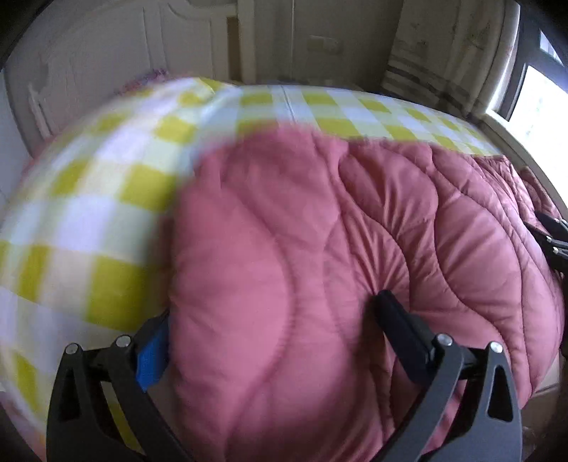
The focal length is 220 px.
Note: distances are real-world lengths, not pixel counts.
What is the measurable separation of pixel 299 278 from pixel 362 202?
2.73 inches

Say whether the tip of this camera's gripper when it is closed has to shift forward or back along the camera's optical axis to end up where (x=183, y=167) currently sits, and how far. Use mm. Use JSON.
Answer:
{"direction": "forward", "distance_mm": 90}

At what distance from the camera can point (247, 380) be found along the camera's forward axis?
7.3 cm

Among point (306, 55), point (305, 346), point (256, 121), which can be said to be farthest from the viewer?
point (306, 55)

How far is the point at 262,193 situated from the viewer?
0.380 ft

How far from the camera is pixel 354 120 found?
30.3cm

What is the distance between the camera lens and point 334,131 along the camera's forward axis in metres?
0.274

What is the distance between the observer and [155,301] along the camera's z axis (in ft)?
0.450

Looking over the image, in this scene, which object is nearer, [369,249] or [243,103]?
[369,249]

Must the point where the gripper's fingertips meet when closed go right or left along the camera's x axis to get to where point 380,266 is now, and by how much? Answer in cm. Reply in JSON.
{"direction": "right", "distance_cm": 5.5}

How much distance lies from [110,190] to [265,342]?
19.8 cm

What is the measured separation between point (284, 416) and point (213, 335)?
0.047 meters

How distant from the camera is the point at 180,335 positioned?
74 mm

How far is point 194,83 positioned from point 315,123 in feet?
0.904

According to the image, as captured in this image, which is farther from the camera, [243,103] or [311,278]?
[243,103]

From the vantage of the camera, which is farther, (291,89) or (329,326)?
(291,89)

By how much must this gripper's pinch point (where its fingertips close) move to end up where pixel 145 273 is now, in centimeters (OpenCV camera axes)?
(-11.0, -0.2, 1.8)

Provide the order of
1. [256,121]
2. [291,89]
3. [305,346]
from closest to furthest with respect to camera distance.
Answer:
[305,346] → [256,121] → [291,89]

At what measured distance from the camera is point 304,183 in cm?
12.5

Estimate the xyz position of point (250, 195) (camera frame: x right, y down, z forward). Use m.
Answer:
(-0.018, -0.020, 0.115)

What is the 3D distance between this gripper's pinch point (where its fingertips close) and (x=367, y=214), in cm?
7.1

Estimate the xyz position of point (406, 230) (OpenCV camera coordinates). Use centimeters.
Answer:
(7.8, -0.2, 12.4)

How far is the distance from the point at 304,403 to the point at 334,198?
113mm

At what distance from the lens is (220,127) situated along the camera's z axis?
0.275 meters

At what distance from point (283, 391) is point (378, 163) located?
0.161 m

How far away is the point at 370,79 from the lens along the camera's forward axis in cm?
94.7

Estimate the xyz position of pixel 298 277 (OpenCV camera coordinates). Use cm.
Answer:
(0.7, 2.0, 10.1)
